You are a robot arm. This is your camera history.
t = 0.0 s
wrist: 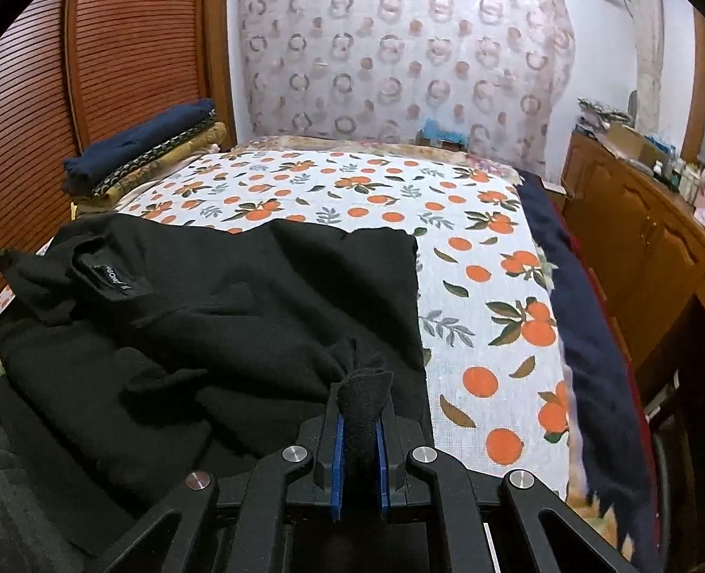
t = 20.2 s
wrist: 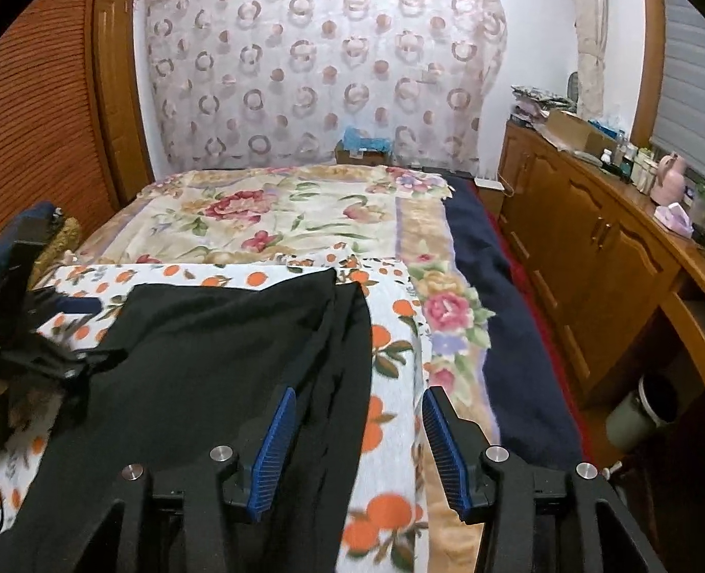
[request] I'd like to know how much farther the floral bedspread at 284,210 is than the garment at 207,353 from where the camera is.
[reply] Approximately 0.80 m.
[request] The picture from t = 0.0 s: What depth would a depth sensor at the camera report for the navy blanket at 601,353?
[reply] Approximately 0.42 m.
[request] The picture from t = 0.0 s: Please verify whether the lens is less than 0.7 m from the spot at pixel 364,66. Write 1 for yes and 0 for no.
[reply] 0
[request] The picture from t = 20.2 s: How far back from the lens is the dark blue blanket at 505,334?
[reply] Approximately 0.61 m.
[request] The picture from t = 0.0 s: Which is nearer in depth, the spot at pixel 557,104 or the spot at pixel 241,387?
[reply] The spot at pixel 241,387.
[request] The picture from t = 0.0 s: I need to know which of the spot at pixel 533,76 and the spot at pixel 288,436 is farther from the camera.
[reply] The spot at pixel 533,76.
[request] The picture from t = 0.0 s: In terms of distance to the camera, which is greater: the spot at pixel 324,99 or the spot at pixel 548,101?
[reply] The spot at pixel 324,99.
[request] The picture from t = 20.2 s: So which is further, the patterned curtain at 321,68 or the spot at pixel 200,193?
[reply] The patterned curtain at 321,68.
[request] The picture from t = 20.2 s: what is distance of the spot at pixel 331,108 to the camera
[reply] Approximately 1.78 m.
